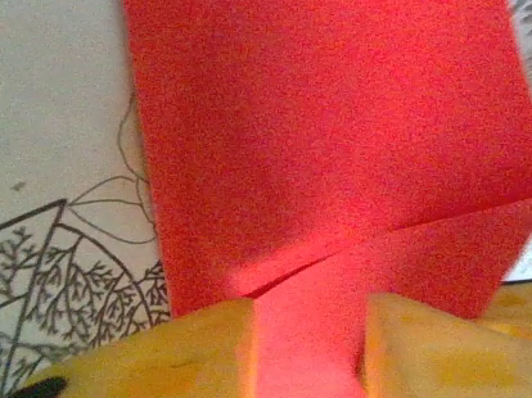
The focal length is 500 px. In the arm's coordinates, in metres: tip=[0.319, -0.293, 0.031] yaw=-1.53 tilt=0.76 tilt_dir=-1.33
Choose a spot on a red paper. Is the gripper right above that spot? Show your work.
Red paper: pixel (333, 94)
Going straight down, the gripper lands at: (266, 288)
Error right in the picture ≈ 0.018 m
Error up in the picture ≈ 0.038 m
Picture right, in the arm's axes = (cos(yaw), sin(yaw)) = (cos(-1.53), sin(-1.53)) = (0.041, -0.999)
Picture up, in the arm's axes = (-sin(yaw), cos(yaw)) = (0.999, 0.041)
Move = error right × picture right + error up × picture up = 0.018 × (0.041, -0.999) + 0.038 × (0.999, 0.041) = (0.039, -0.016) m
New position = tip + move = (0.319, -0.293) + (0.039, -0.016) = (0.358, -0.309) m
Length of the move = √(0.039² + (-0.016)²) = 0.042 m
Lined up (within 0.02 m)? 0.042 ≥ 0.02, so no
